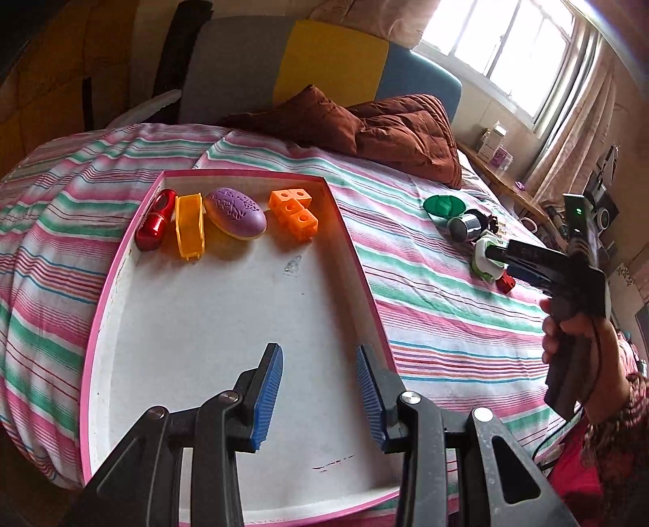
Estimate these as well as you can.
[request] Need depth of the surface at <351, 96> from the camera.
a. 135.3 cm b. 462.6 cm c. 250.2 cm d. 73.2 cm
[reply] d.
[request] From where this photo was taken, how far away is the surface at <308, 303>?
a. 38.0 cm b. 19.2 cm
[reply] b.
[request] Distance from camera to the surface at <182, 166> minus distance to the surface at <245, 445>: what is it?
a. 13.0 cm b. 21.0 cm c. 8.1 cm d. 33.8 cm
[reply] b.
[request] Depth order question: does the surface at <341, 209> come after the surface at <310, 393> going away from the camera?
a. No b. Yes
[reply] b.
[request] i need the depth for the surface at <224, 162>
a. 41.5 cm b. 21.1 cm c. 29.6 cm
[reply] c.
